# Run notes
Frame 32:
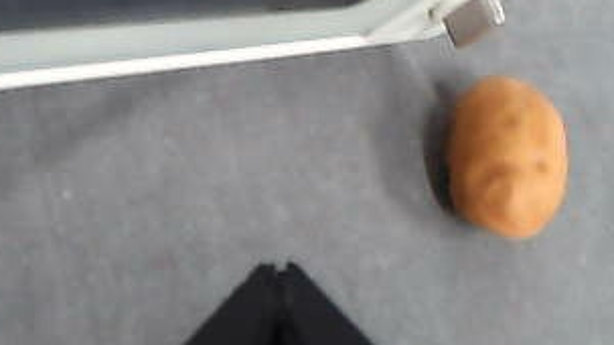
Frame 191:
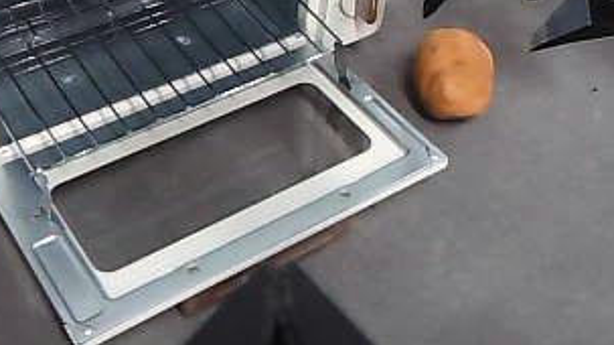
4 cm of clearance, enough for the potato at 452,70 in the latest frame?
no
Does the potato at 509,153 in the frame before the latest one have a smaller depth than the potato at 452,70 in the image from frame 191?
yes
